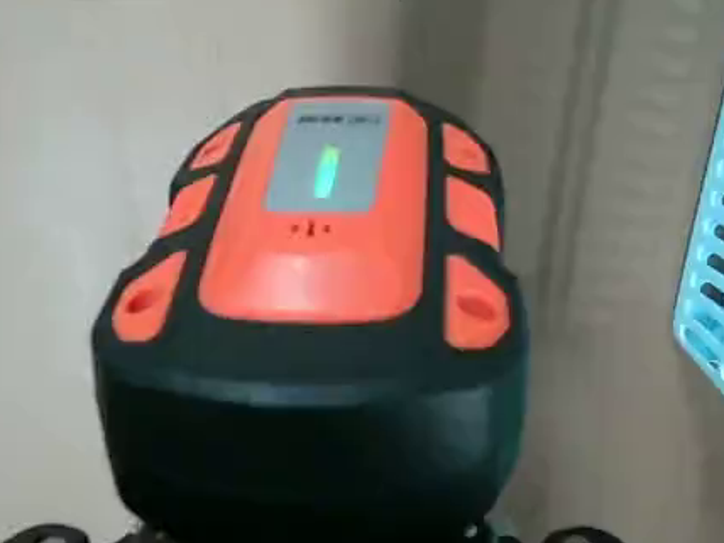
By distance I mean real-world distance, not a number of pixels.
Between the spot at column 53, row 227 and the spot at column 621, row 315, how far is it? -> Estimated: 39.5 centimeters.
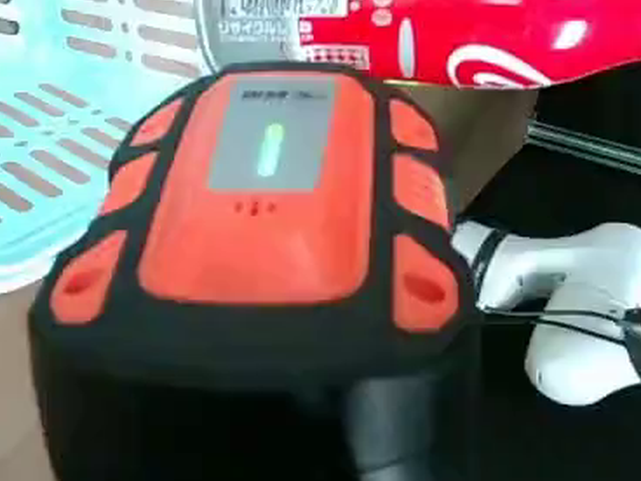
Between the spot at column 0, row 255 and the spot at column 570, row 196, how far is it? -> Estimated: 124.8 centimeters.
